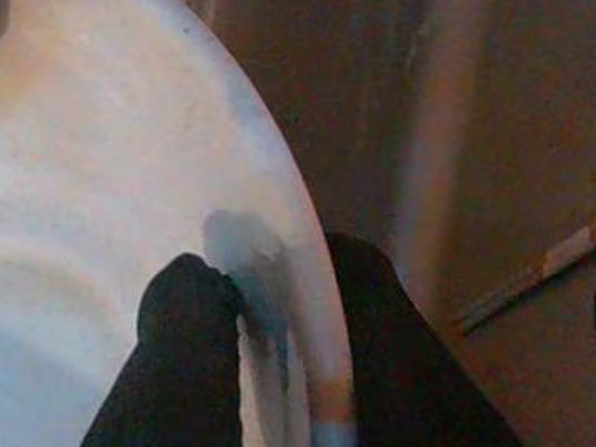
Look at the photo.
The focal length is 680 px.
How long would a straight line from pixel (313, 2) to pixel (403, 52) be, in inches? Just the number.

2.7

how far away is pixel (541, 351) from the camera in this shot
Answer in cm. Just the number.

37.3

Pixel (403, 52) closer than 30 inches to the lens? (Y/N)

Y

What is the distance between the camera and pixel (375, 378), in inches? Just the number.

2.7

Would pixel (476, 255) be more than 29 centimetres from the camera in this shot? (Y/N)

Y

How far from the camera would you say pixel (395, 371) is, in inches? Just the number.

2.7

